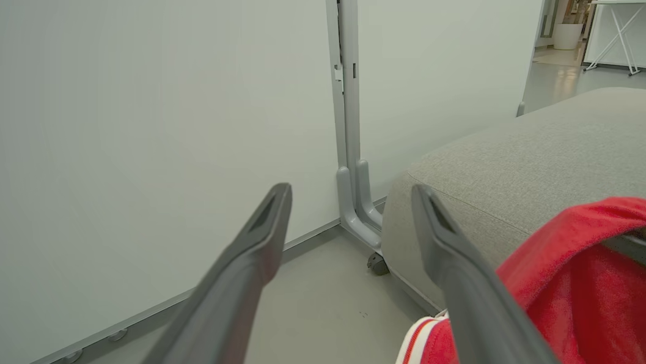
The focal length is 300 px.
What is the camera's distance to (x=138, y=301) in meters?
0.632

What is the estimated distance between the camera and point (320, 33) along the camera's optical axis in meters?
0.642

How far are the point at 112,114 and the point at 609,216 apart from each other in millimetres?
609

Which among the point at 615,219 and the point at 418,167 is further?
the point at 418,167

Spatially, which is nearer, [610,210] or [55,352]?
[610,210]

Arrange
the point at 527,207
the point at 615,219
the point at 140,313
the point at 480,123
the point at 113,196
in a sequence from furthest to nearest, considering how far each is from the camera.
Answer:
1. the point at 480,123
2. the point at 140,313
3. the point at 113,196
4. the point at 527,207
5. the point at 615,219

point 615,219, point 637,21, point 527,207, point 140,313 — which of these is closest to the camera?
point 615,219

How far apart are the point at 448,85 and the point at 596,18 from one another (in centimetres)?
335.0

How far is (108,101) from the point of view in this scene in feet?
1.597

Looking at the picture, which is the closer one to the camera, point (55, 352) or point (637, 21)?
point (55, 352)

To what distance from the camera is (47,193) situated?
1.592 ft

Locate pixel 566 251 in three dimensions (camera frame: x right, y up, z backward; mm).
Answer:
(97, -28, -112)

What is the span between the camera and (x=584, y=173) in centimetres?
43.0

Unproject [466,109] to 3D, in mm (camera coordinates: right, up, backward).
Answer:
(507, 257, -1025)

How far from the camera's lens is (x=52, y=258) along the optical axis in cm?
52.0

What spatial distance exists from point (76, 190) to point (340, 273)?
1.889 feet

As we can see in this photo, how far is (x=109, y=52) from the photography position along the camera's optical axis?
46.5 cm

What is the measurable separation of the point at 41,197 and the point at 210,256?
31.3 cm

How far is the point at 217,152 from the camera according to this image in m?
0.612

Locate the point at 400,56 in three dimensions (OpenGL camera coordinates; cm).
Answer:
(20.5, 33.2, -77.8)

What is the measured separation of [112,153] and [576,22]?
5.001m

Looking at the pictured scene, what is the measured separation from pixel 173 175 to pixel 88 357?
1.448ft

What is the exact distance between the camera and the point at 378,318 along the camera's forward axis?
0.655 meters
